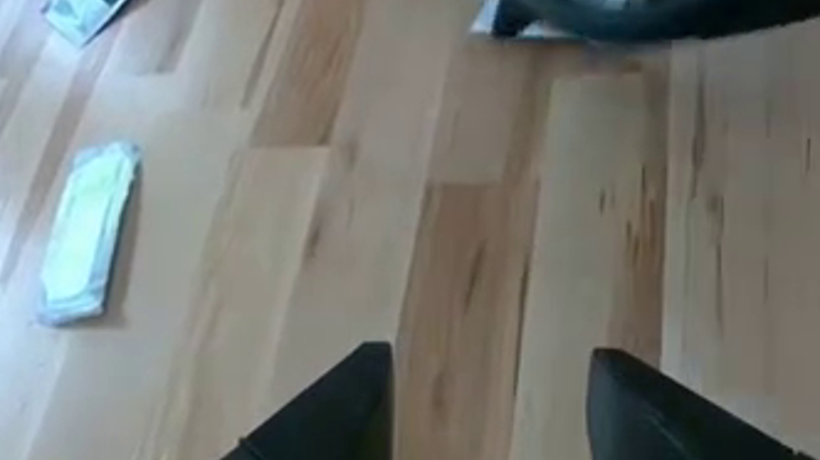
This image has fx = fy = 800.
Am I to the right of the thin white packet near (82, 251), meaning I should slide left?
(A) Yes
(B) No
A
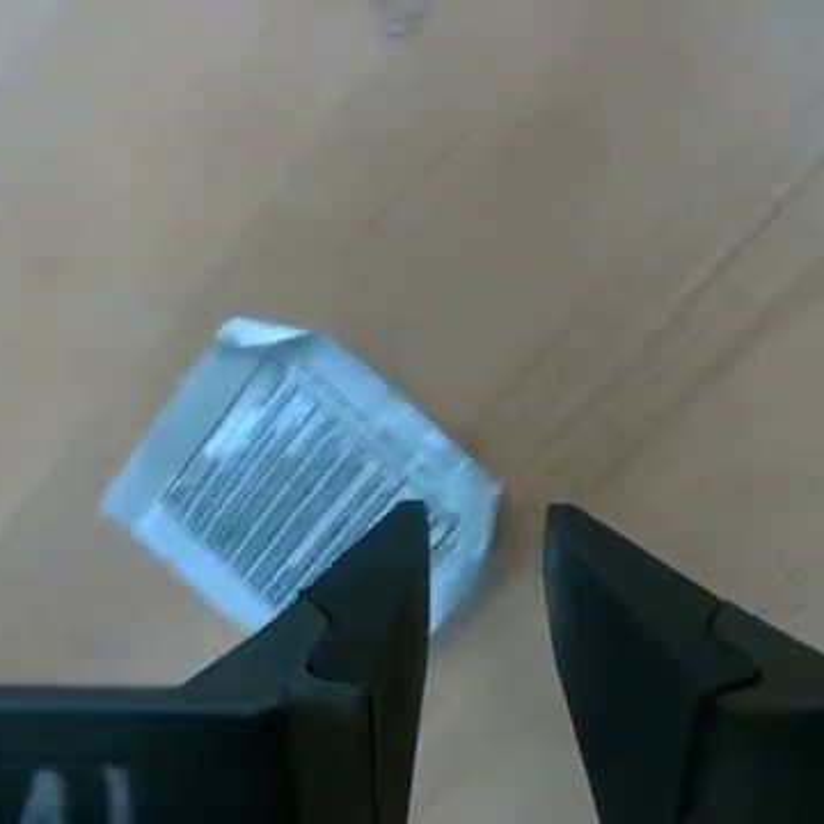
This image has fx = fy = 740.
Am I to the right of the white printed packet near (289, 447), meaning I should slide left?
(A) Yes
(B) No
A
